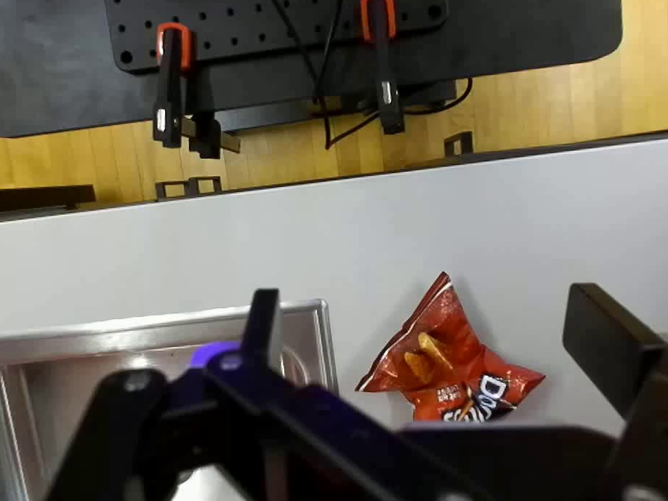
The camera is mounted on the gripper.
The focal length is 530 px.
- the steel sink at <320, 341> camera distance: 52.9 centimetres
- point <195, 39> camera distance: 49.4 centimetres
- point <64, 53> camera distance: 51.0 centimetres
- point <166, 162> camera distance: 142.3 centimetres
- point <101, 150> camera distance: 143.3 centimetres
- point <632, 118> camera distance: 129.2 centimetres
